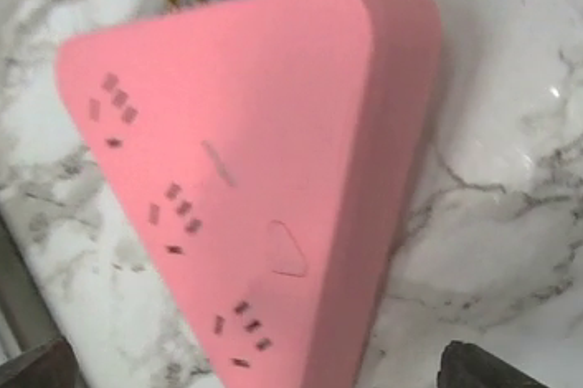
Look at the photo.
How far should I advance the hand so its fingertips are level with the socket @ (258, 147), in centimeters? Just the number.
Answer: 5.3
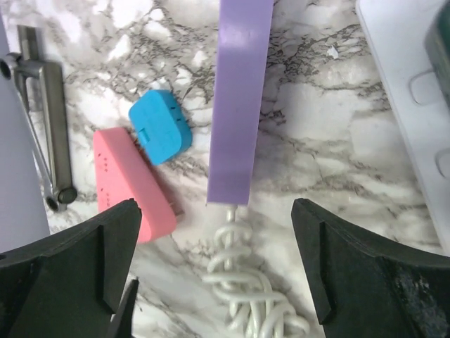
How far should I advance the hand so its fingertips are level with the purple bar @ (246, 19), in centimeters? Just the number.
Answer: 8.8
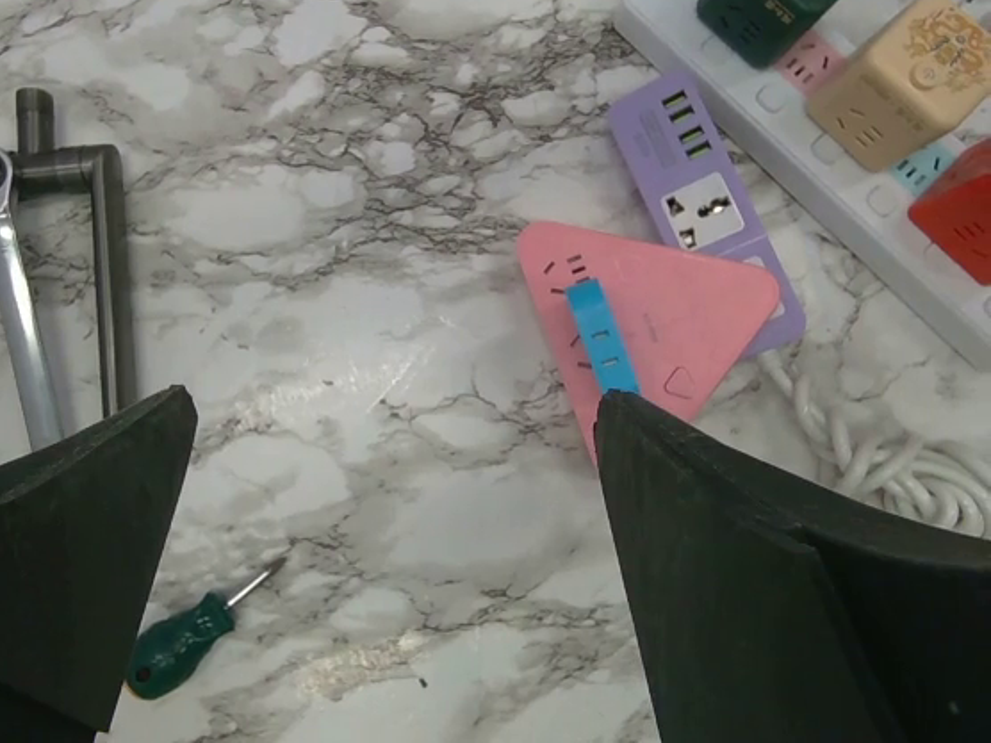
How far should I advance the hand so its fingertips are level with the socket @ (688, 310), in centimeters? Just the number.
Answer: 14.8
